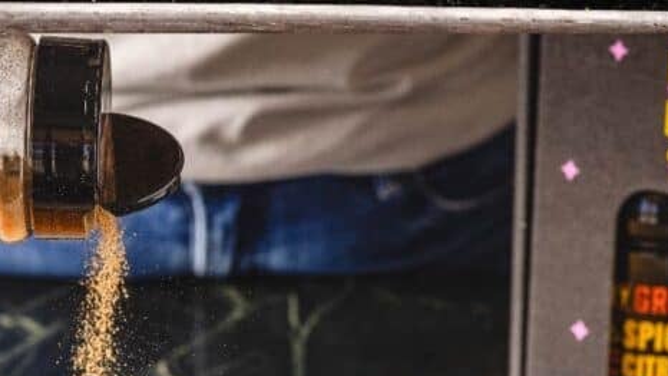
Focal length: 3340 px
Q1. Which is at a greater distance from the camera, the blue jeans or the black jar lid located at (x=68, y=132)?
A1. That's the blue jeans.

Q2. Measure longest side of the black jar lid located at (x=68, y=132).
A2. About 0.06 m, I think.

